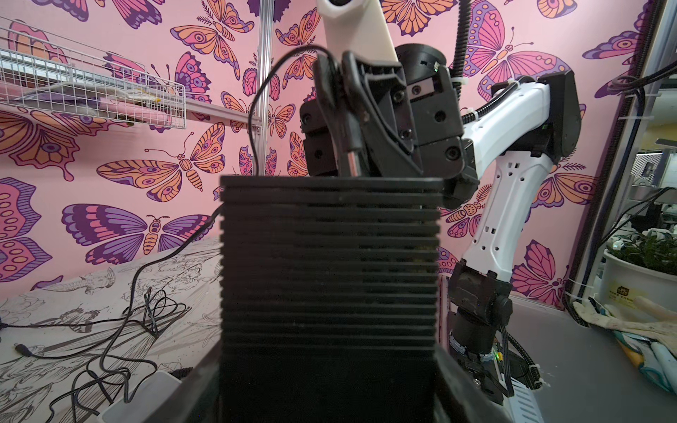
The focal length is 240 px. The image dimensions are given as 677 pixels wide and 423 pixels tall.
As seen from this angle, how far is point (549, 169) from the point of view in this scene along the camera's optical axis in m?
0.365

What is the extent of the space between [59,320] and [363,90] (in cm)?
60.2

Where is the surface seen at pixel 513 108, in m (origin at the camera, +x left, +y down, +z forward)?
(-0.251, -0.122, 0.315)

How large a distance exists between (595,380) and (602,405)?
5.8cm

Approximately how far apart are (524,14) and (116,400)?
1035 mm

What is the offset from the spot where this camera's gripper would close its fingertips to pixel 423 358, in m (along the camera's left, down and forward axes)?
(-0.030, -0.008, -0.023)

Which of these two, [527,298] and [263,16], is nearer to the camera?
[527,298]

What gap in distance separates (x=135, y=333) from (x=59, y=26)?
0.567 m

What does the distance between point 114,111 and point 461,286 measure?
66.7 centimetres

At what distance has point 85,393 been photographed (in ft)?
0.973

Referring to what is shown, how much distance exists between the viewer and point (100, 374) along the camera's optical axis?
32.2 centimetres

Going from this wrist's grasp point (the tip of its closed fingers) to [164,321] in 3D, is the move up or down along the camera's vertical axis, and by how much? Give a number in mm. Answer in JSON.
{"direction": "down", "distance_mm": 142}

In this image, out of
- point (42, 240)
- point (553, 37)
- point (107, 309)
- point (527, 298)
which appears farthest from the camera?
point (527, 298)

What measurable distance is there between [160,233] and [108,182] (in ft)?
0.596

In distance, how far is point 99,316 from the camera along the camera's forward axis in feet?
1.383

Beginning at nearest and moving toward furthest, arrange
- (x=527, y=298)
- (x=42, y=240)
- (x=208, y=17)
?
(x=42, y=240) < (x=527, y=298) < (x=208, y=17)

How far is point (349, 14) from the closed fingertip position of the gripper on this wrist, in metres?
0.175

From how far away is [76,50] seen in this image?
1.593 feet

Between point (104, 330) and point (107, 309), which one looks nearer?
point (104, 330)

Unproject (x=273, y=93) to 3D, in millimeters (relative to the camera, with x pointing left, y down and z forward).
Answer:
(199, -408, 922)

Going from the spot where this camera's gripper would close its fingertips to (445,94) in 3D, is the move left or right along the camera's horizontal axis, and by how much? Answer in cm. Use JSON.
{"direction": "right", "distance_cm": 7.4}

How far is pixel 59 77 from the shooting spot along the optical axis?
392 mm

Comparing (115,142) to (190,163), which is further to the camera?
(190,163)

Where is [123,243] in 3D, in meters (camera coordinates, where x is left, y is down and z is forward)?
(0.512, 0.088, 0.606)

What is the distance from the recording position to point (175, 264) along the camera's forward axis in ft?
2.043

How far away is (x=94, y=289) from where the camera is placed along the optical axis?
0.486 meters

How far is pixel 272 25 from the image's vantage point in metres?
0.901
